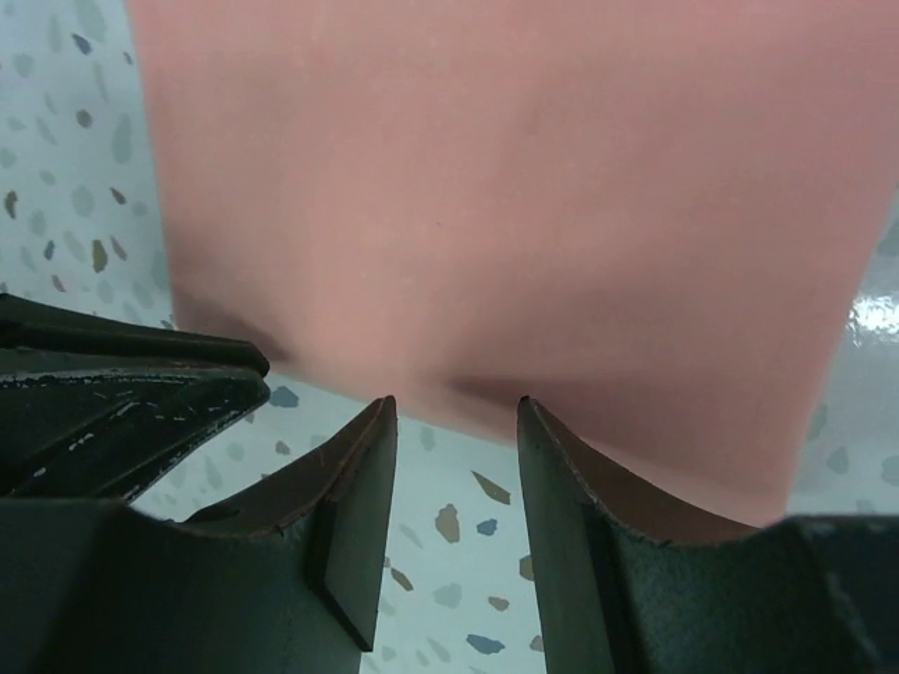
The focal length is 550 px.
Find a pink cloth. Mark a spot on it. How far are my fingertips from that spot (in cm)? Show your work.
Where the fingertips would meet: at (455, 412), depth ≈ 14.9 cm
Pink cloth: at (607, 209), depth ≈ 14.6 cm
Ahead = object depth - fingertip depth = 14.6 - 14.9 = -0.3 cm
Right of the fingertips ≈ 4.0 cm
Down from the fingertips ≈ -5.4 cm
Total distance = √(ahead² + right² + down²) = √((-0.3)² + 4.0² + (-5.4)²) = 6.7 cm
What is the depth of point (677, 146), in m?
0.135
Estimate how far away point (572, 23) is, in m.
0.134
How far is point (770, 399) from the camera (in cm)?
14.8
